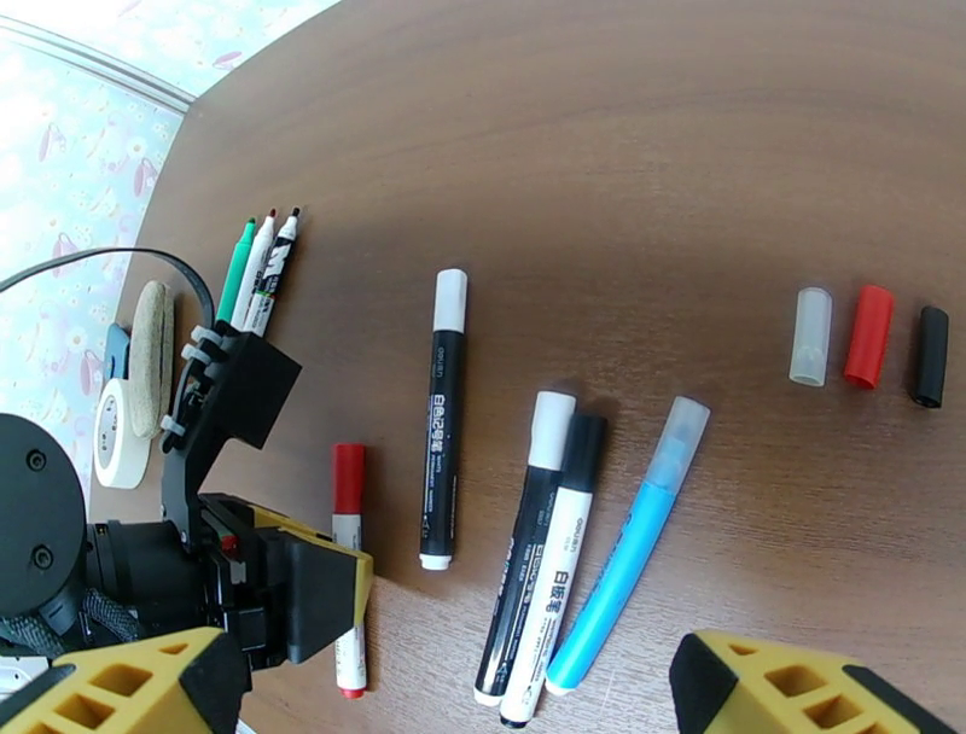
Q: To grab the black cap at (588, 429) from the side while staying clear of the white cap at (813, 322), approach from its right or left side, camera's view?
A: left
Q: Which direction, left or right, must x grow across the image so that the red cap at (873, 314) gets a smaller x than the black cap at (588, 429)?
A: left
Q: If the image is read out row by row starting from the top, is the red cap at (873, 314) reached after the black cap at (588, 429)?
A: no
